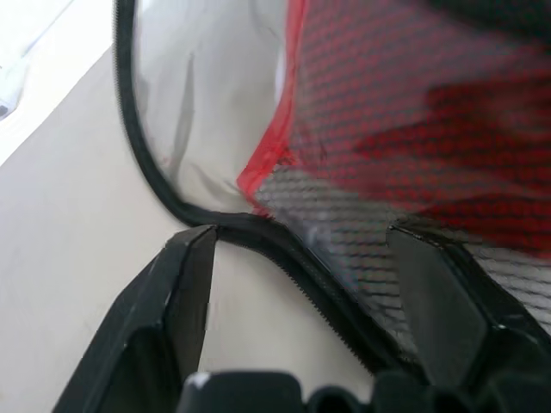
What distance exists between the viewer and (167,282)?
66 millimetres

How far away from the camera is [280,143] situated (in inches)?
4.81

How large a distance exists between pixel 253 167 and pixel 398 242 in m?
0.062

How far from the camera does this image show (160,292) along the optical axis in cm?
6.5

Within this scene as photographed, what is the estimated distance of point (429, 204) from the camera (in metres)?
0.091

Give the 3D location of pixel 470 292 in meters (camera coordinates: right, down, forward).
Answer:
(0.037, 0.016, 0.065)

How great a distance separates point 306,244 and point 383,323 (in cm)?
3.3

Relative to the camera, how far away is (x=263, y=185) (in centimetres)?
12.3

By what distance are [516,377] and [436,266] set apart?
0.082 feet

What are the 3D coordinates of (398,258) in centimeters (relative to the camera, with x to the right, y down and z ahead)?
(3.1, 1.3, 8.7)

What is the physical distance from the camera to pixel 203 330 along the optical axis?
0.083 meters

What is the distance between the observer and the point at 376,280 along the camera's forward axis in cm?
9.7

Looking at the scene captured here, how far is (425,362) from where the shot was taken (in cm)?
7.8

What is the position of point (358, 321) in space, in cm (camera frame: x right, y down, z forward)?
(2.3, 3.2, 9.6)

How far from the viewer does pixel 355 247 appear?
0.101m

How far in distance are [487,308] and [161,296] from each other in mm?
61

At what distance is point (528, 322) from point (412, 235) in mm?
29
